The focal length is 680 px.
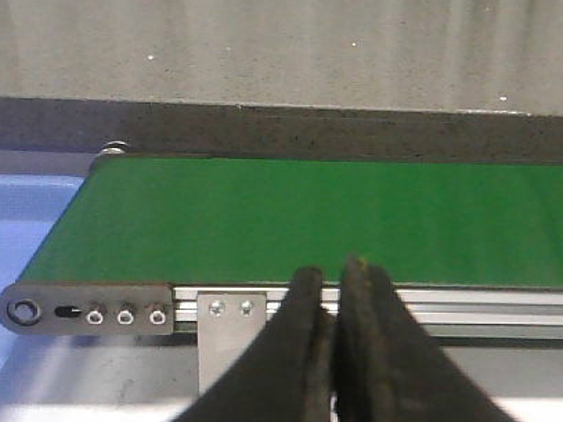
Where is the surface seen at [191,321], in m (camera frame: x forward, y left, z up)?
(0.345, 0.044, -0.054)

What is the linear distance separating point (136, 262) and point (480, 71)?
0.377m

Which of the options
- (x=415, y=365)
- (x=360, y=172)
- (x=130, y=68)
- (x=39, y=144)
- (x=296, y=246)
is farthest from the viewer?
(x=130, y=68)

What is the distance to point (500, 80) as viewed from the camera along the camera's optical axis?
1.862ft

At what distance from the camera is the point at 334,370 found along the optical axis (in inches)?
4.55

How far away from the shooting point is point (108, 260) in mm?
358

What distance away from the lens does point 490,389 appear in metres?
0.374

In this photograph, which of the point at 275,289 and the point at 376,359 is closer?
the point at 376,359

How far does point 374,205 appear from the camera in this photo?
0.412 m

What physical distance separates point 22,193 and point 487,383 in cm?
35.7

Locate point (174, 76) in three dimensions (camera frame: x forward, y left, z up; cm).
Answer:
(55.6, 8.6, 10.9)

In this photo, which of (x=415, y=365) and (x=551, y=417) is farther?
(x=551, y=417)

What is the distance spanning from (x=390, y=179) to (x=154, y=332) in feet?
0.606

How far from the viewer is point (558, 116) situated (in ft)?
1.615

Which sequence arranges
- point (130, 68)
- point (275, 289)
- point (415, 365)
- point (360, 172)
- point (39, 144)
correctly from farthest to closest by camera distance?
1. point (130, 68)
2. point (39, 144)
3. point (360, 172)
4. point (275, 289)
5. point (415, 365)

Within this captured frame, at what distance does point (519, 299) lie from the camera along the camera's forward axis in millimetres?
335

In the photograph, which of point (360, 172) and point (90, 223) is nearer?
point (90, 223)

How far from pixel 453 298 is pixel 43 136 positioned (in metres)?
0.331

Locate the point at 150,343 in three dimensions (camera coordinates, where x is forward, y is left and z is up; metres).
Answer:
(0.408, 0.075, -0.076)

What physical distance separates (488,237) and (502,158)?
0.154 metres

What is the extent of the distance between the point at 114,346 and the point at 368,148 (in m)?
0.228

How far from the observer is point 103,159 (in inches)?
18.44

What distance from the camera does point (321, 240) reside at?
376 millimetres
